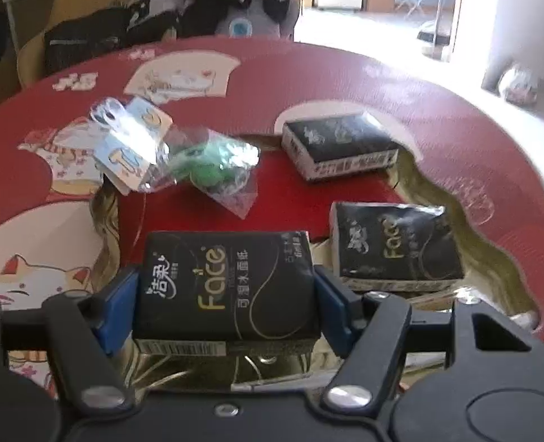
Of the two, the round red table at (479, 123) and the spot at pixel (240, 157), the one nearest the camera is the spot at pixel (240, 157).
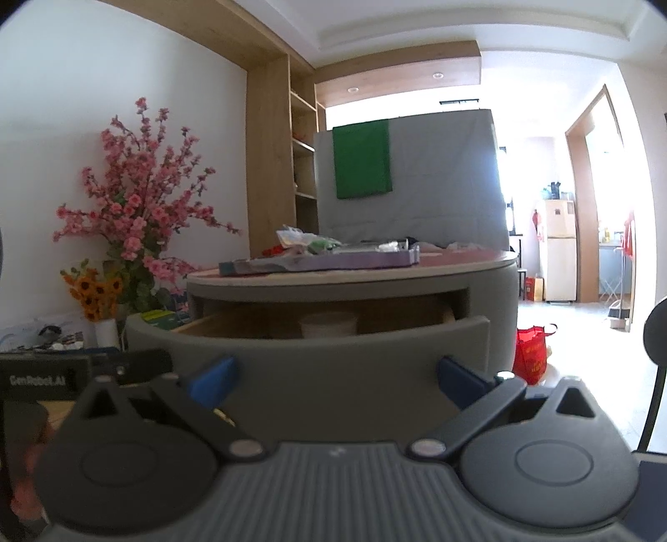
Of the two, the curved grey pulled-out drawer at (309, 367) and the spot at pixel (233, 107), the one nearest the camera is the curved grey pulled-out drawer at (309, 367).
